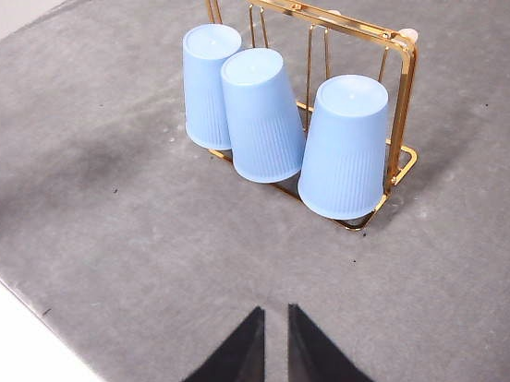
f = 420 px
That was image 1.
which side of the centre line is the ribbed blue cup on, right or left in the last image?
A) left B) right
B
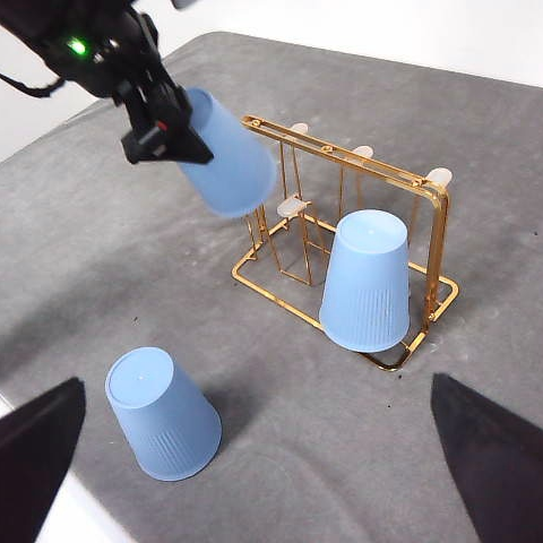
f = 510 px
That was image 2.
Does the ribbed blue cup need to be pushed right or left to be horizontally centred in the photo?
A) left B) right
B
